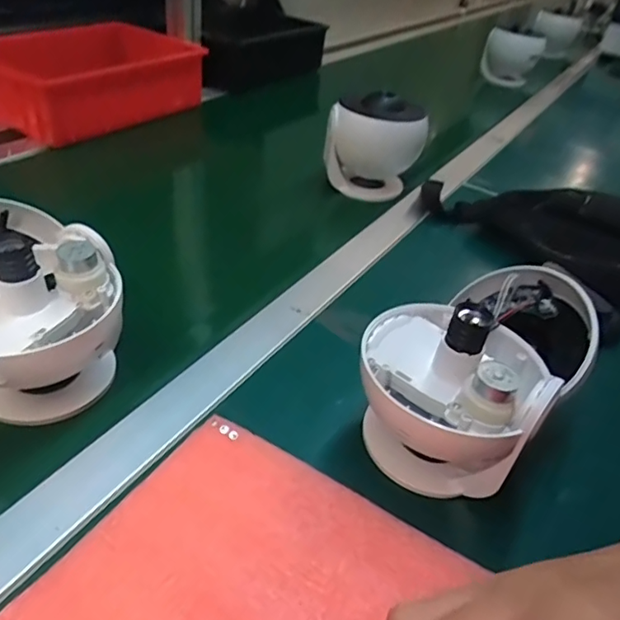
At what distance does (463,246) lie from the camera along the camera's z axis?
0.618 m

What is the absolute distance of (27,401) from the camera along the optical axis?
0.379m

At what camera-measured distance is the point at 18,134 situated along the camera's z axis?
73.8 centimetres

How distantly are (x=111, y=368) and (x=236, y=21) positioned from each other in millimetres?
1543

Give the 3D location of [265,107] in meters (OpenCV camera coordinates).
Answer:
(-0.112, -0.505, 1.368)

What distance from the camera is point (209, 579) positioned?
11.11 inches

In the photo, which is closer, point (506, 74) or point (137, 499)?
point (137, 499)

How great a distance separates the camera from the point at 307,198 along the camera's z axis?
4.909 feet

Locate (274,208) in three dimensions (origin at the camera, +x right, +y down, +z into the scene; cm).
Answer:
(-10.2, -29.5, 158.8)

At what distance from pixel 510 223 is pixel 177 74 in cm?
55.3

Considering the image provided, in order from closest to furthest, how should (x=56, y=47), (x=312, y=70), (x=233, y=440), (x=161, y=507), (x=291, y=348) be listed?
(x=161, y=507), (x=233, y=440), (x=291, y=348), (x=56, y=47), (x=312, y=70)

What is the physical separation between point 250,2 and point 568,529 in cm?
163.9

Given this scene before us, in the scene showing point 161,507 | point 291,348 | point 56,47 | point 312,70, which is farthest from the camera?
point 312,70

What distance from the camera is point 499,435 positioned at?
0.296 meters

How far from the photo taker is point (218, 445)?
0.350 meters

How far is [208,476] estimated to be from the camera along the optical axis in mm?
330

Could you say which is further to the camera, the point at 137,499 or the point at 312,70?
the point at 312,70

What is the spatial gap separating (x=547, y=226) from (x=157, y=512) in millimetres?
478

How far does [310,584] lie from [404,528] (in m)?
0.066

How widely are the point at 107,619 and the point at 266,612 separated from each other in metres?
0.076

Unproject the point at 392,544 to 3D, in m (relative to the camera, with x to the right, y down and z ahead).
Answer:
(0.047, 0.133, 0.311)

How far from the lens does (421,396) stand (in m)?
0.332
